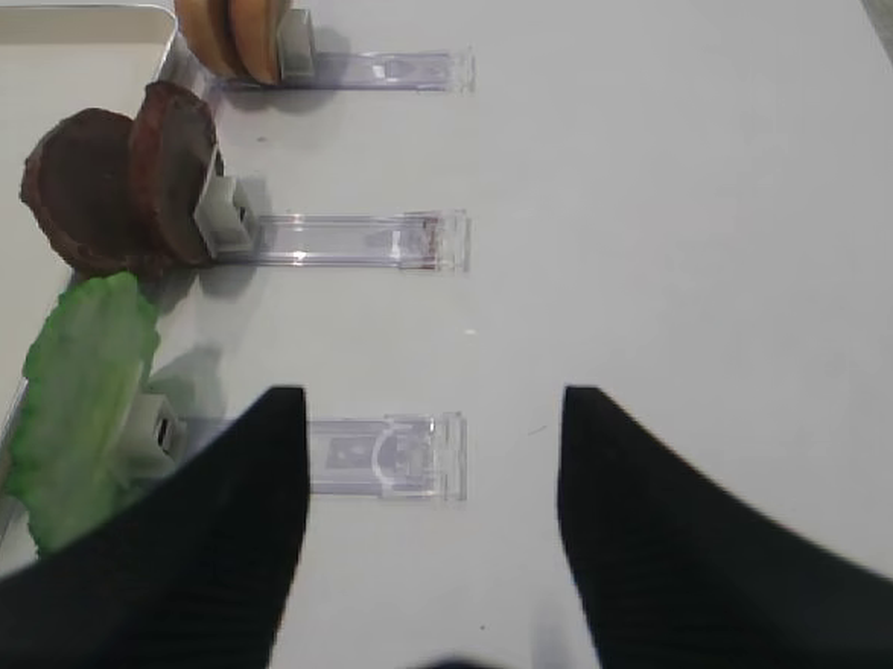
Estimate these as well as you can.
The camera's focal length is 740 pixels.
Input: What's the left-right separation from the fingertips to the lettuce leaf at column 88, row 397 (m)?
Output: The lateral shift required before the jaws line up with the lettuce leaf at column 88, row 397 is 0.127 m to the left.
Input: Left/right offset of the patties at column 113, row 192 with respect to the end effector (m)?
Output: The side offset from the fingertips to the patties at column 113, row 192 works out to 0.158 m to the left.
